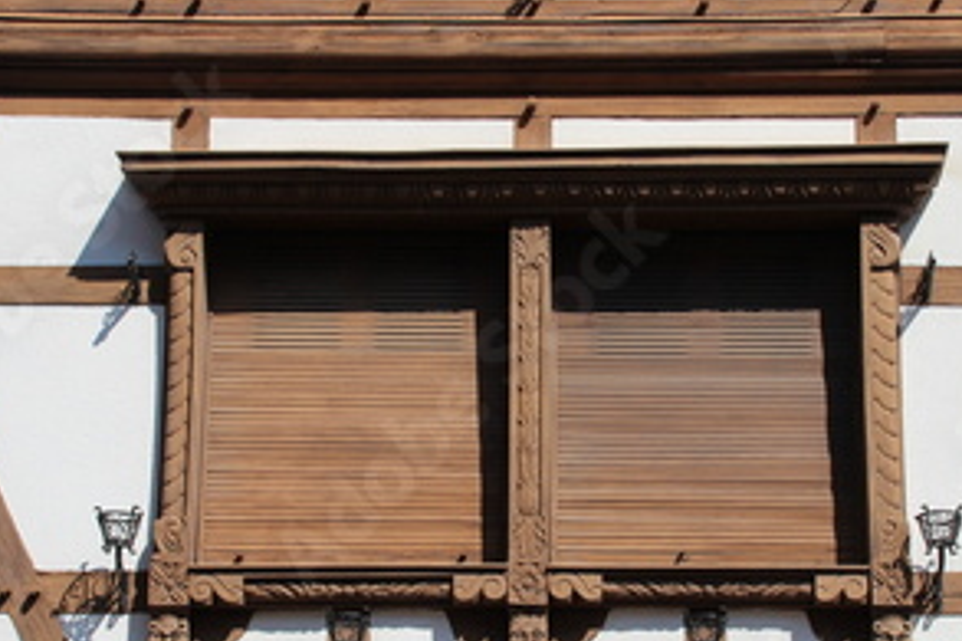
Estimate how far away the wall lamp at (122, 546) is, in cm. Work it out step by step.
Edges: (116, 507), (121, 592)
Physical span: about 33.1 cm
Span in the image = sqrt((121 - 116)^2 + (592 - 507)^2) = 85 px
Focal length: about 2590 px
Distance = focal length * physical span / span in the image = 2590 * 33.1 / 85 = 1008.6 cm
